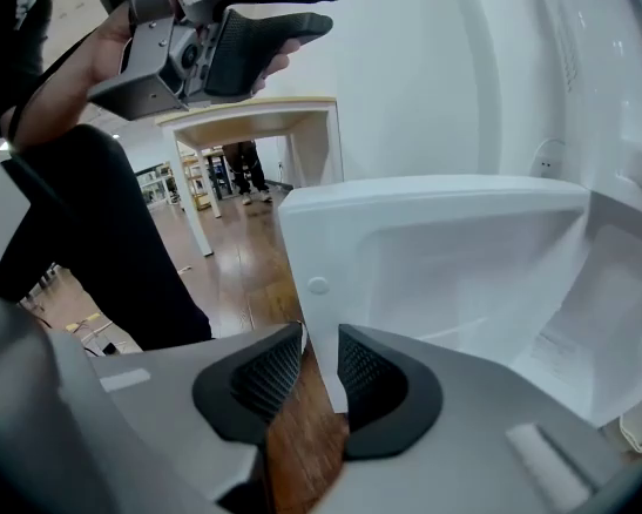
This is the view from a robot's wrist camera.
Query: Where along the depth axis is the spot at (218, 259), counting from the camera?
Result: Depth: 2.8 feet.
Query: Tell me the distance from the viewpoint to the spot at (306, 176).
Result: Depth: 5.1 feet.
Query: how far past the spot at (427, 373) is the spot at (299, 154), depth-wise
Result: 4.7 feet more distance.
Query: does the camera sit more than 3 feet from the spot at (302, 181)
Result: Yep.
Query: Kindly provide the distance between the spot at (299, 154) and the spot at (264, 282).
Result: My estimate is 4.4 feet.
